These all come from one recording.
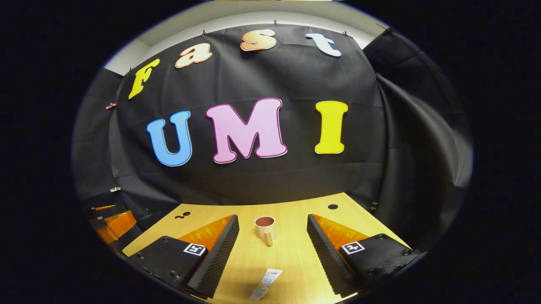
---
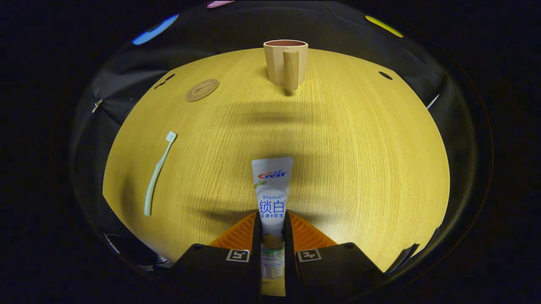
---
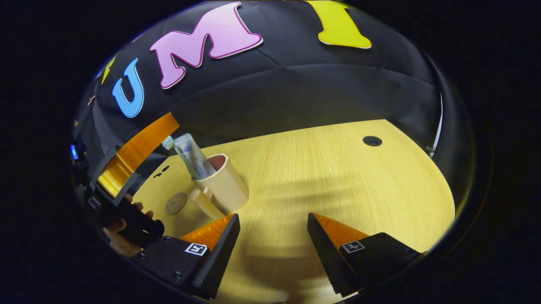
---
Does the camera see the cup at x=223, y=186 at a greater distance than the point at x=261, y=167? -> Nope
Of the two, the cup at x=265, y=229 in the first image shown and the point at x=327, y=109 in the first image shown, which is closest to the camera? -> cup at x=265, y=229 in the first image shown
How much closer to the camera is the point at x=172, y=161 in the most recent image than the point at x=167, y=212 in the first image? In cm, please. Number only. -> 12.3
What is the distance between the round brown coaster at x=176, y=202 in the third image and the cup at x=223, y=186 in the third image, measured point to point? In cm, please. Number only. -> 23.9
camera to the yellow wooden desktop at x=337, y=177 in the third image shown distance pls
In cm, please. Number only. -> 22.1
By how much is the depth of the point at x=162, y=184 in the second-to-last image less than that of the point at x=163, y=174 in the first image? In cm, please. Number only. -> 46.1
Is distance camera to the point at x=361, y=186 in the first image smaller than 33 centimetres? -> Nope
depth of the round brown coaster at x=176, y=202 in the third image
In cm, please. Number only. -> 29.0
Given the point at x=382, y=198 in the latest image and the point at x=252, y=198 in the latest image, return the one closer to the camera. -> point at x=382, y=198 in the latest image
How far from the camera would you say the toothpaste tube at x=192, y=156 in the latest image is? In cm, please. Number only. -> 17.9
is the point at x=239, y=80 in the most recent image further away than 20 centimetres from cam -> Yep
